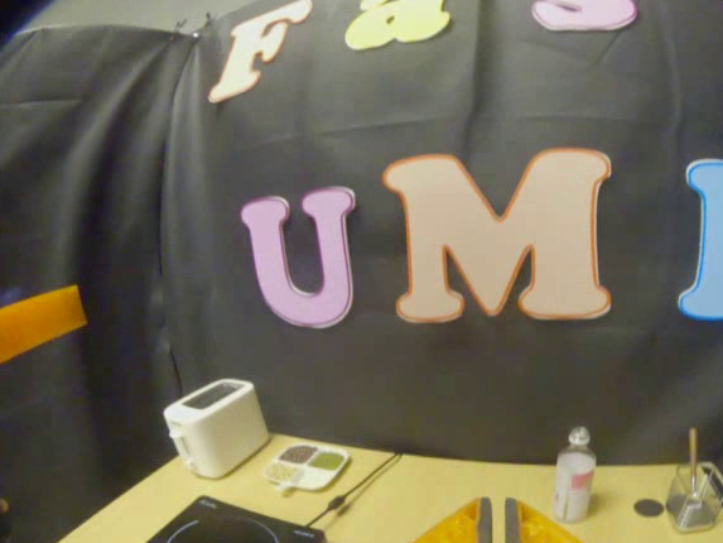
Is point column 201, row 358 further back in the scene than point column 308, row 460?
Yes.

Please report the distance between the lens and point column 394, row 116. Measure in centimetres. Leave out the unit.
68.0

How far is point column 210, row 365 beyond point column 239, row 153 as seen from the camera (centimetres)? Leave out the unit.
13.4

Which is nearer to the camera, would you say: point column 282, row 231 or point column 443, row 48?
point column 443, row 48

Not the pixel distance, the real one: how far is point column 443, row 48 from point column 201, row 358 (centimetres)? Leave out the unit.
95.3

